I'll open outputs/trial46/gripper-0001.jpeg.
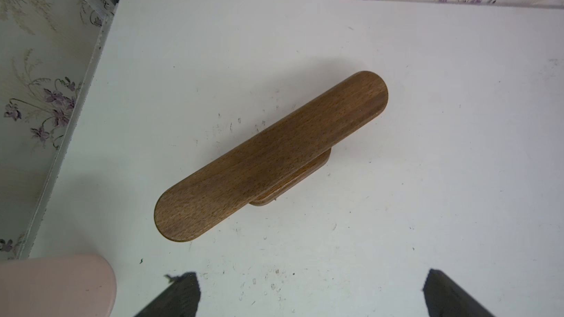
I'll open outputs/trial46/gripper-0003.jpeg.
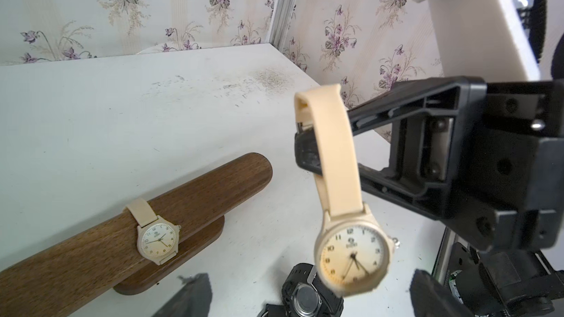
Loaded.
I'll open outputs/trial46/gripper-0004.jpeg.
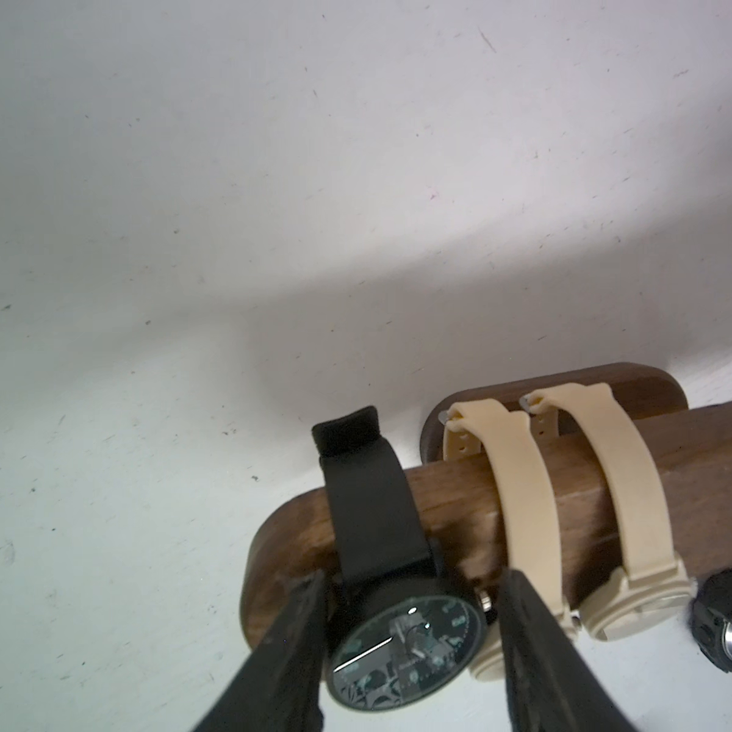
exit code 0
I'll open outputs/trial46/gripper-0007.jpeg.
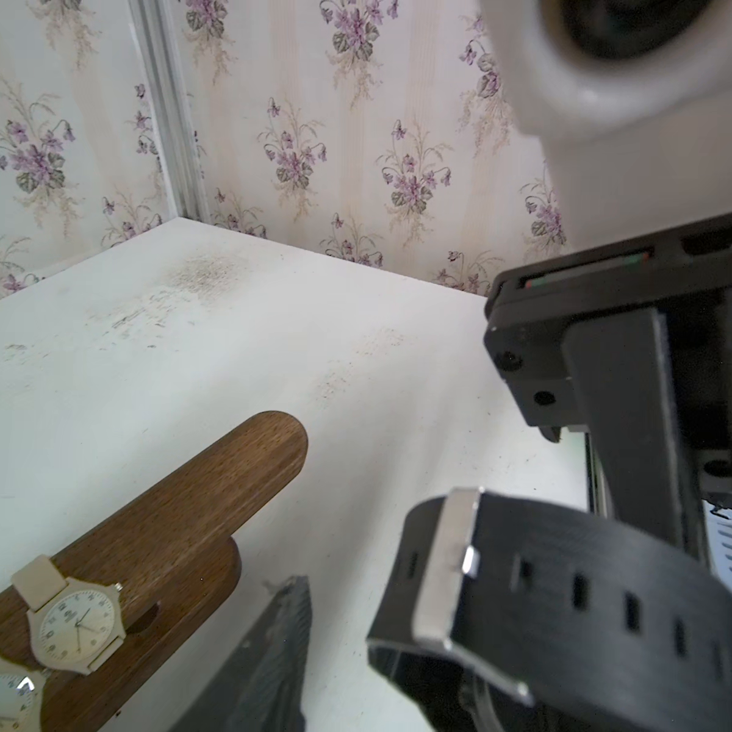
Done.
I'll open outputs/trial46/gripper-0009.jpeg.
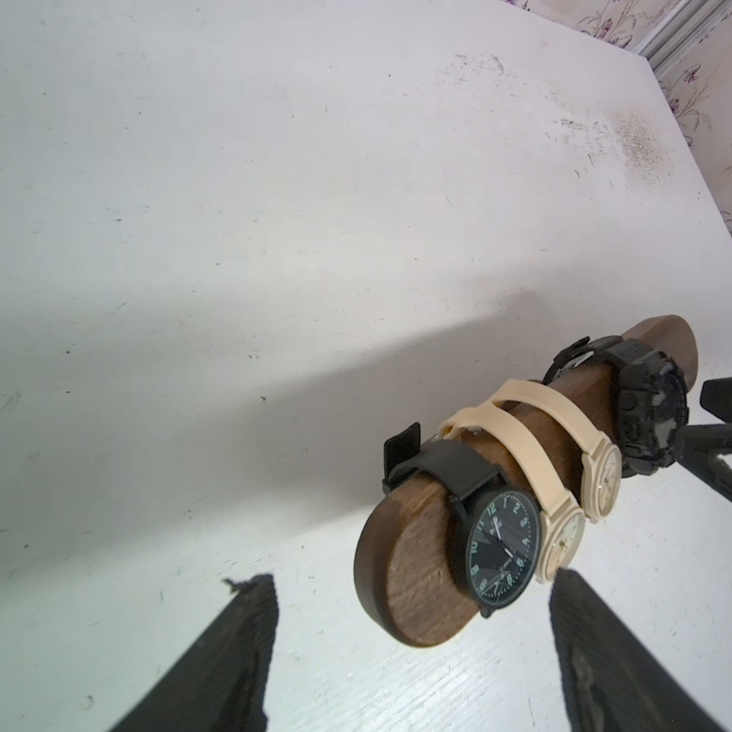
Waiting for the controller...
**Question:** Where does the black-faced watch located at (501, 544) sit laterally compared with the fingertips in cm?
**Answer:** Right 3.0 centimetres.

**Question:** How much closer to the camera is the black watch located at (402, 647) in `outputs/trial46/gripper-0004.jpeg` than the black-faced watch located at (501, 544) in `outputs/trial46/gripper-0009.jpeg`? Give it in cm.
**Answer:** 5.3 centimetres.

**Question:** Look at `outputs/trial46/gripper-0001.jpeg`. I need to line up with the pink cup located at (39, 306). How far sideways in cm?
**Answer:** Left 23.2 centimetres.

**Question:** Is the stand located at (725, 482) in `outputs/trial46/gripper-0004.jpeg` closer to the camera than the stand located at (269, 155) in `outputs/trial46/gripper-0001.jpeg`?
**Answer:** Yes.

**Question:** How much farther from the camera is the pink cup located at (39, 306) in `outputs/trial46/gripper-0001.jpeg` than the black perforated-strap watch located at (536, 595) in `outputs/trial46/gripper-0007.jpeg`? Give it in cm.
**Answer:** 13.8 centimetres.

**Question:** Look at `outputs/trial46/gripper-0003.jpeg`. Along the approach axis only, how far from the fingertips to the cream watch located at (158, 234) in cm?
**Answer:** 9.5 centimetres.

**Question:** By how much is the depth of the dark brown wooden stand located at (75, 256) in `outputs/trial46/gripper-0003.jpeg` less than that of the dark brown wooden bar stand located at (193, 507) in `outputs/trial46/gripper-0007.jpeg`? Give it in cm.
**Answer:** 6.1 centimetres.

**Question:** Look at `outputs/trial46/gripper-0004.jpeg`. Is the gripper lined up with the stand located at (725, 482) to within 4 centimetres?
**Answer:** No.

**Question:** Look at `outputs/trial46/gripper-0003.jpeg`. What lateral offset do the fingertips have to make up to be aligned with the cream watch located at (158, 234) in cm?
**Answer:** Left 14.1 centimetres.

